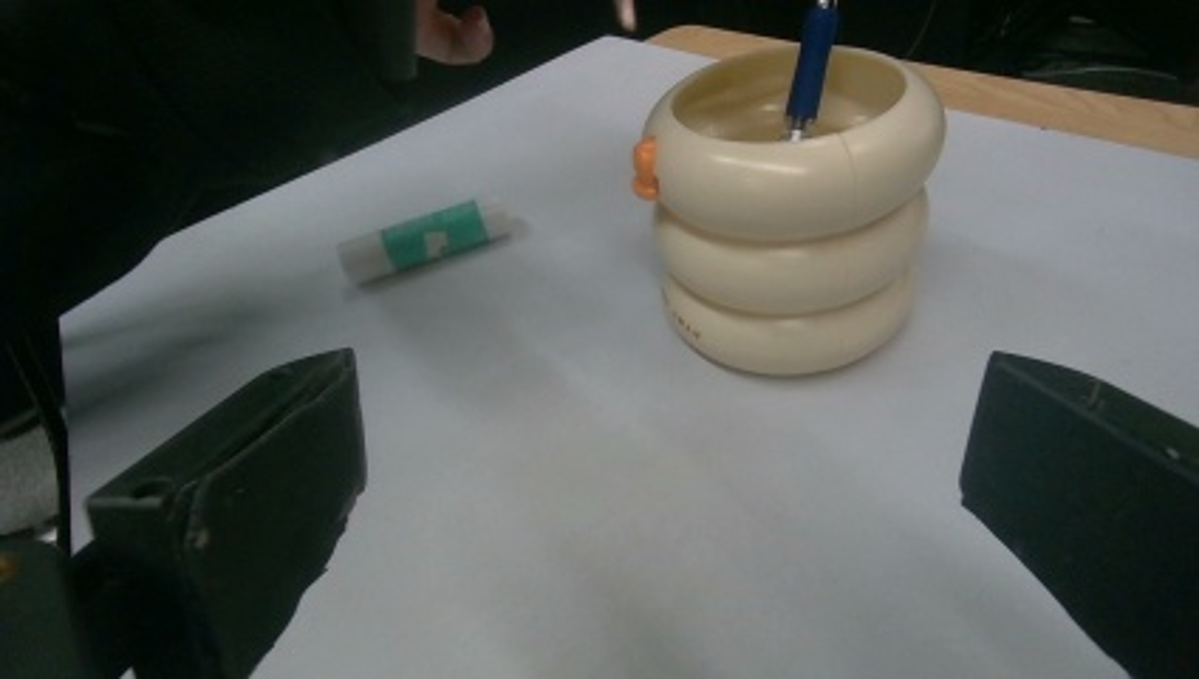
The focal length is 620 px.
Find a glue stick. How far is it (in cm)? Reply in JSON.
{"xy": [448, 233], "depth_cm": 34.9}
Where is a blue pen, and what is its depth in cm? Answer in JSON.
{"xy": [801, 120], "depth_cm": 23.1}
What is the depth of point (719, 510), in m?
0.21
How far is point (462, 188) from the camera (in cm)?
42.5
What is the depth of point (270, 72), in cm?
20.2
